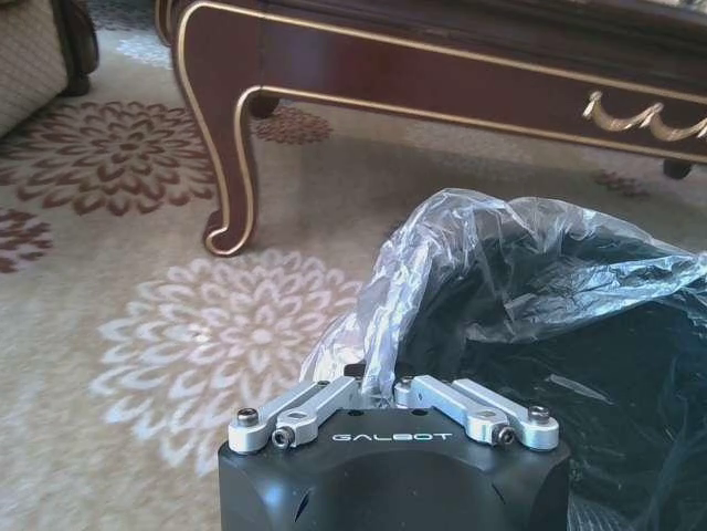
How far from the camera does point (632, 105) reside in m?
0.68

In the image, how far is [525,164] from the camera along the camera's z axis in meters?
1.45

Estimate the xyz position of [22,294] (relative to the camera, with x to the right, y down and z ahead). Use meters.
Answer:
(-0.501, 0.035, 0.651)

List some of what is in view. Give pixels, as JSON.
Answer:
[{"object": "thin plastic liner", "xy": [475, 238]}]

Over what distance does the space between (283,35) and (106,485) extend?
1.922 feet

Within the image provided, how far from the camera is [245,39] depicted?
577mm

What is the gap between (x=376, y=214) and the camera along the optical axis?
1020 mm

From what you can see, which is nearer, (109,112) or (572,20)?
(572,20)

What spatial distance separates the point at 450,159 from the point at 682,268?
1184mm

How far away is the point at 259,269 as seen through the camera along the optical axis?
31.29 inches

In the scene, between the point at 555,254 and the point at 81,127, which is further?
the point at 81,127

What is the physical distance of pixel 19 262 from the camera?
69.8 centimetres

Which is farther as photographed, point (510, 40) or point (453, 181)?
point (453, 181)

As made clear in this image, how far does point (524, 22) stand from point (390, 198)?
54.7 centimetres

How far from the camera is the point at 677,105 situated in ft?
2.26

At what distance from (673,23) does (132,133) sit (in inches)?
44.19

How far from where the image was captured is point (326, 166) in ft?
3.80

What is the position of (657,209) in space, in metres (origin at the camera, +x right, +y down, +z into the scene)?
(0.957, -0.195, 1.360)
